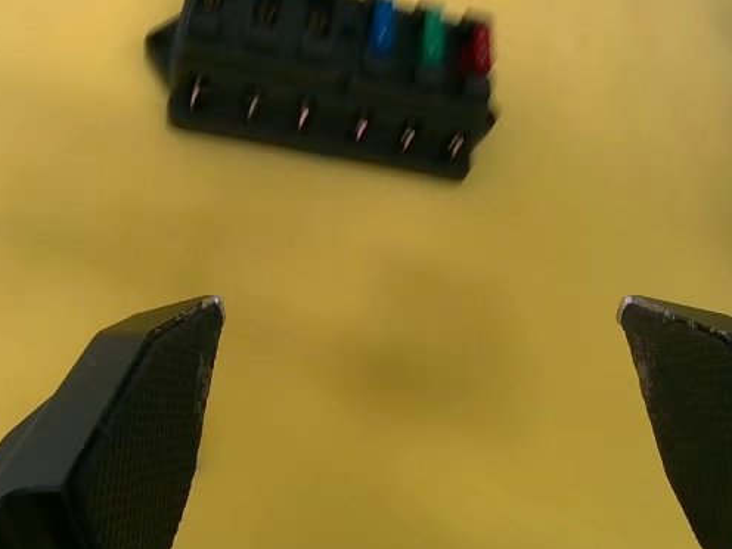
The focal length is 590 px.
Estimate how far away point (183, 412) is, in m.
0.08
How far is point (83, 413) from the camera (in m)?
0.06
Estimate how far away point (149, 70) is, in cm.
17.4
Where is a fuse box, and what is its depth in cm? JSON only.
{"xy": [331, 67], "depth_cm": 15.6}
